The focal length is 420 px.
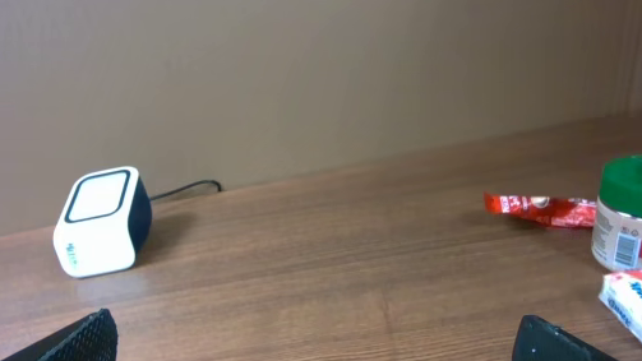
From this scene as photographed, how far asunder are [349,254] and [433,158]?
24.6 centimetres

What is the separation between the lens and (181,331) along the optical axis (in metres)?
0.377

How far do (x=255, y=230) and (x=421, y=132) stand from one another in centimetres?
29.1

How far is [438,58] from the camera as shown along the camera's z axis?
22.89 inches

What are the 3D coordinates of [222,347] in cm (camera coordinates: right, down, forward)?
(-8.3, 14.2, 34.9)

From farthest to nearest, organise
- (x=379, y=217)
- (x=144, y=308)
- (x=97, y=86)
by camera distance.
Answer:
(x=97, y=86) → (x=379, y=217) → (x=144, y=308)

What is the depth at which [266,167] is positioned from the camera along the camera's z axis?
629 millimetres

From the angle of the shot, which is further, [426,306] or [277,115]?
[277,115]

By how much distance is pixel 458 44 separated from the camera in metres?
0.576

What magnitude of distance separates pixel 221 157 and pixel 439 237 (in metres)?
0.340

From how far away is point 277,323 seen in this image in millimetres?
365

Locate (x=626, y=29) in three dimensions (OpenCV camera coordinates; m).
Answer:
(0.432, -0.213, 0.587)

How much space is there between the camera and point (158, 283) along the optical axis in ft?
1.479

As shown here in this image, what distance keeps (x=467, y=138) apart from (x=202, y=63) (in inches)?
15.94

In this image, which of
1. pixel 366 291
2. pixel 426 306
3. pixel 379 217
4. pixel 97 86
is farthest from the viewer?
pixel 97 86

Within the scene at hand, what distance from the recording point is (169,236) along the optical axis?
54.3cm

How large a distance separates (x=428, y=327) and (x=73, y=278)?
0.415 meters

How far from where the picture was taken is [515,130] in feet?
2.099

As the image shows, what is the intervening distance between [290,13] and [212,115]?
0.177m

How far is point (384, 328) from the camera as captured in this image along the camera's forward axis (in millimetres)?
338

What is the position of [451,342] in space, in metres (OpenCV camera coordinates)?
(0.099, 0.123, 0.315)

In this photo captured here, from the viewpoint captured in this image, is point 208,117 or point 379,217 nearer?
point 379,217

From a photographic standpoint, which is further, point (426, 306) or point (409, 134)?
point (409, 134)
